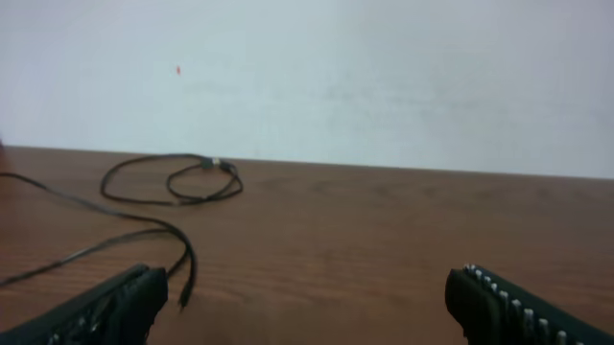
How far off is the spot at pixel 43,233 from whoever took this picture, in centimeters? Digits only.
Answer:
38.5
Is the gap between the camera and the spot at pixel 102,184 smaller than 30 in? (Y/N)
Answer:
Y.
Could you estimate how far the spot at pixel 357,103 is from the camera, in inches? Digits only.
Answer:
23.4
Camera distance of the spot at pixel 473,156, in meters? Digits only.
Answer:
0.653
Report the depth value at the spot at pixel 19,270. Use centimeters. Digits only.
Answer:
33.2
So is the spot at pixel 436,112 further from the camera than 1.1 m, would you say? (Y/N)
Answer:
N.
